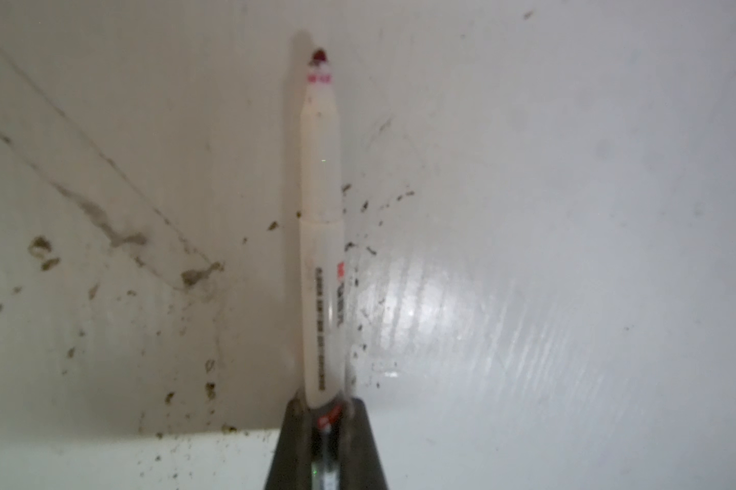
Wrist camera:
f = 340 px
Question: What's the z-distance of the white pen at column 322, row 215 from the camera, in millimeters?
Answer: about 78 mm

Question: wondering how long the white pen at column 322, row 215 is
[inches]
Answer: about 3.4 in

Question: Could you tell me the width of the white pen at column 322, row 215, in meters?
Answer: about 0.010 m

